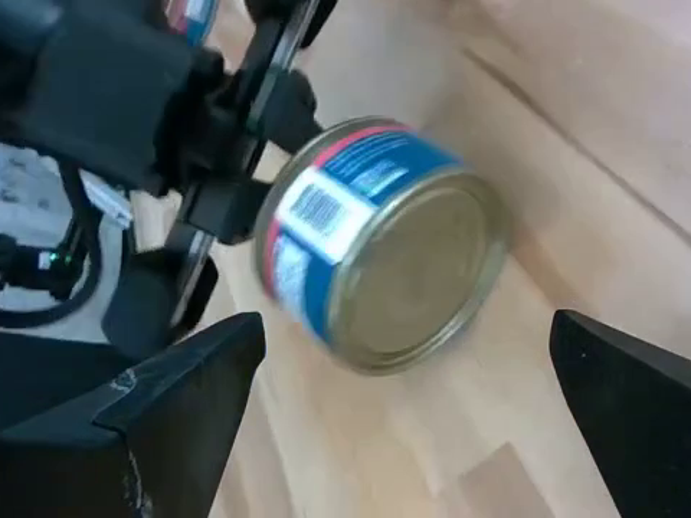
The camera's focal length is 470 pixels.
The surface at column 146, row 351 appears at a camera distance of 184 mm.
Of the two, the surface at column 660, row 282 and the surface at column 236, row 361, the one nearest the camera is the surface at column 236, row 361.
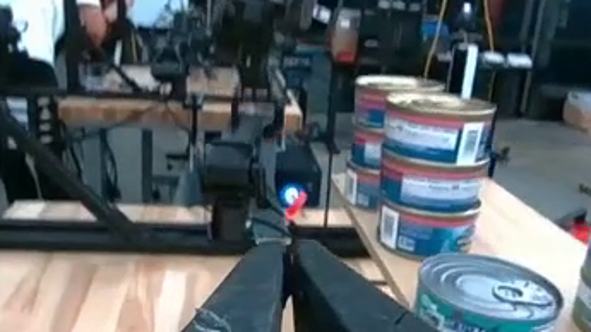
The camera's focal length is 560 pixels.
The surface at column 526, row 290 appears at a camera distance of 368 mm.
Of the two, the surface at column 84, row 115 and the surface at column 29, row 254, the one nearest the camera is the surface at column 29, row 254.
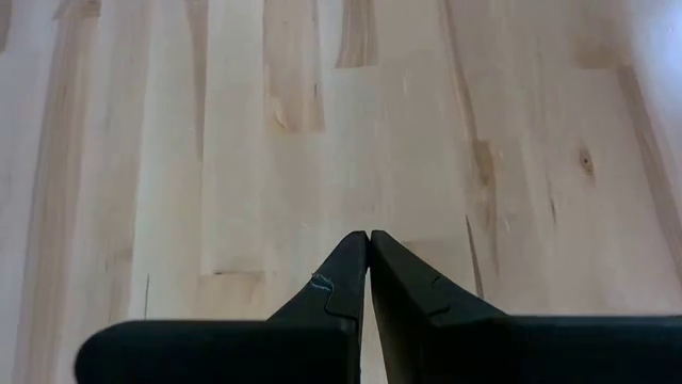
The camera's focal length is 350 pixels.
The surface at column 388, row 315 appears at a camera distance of 82 mm.
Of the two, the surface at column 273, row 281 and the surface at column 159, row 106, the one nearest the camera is the surface at column 273, row 281.
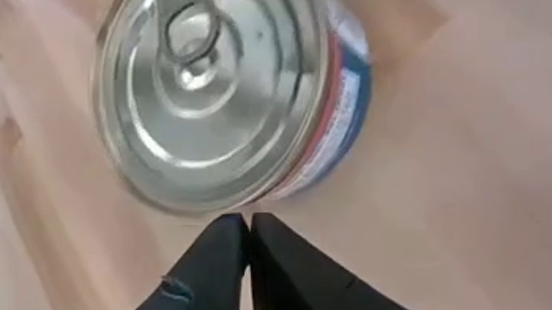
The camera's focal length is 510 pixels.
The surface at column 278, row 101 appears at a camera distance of 132 mm.
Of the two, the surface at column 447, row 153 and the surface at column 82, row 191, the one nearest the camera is the surface at column 447, row 153.
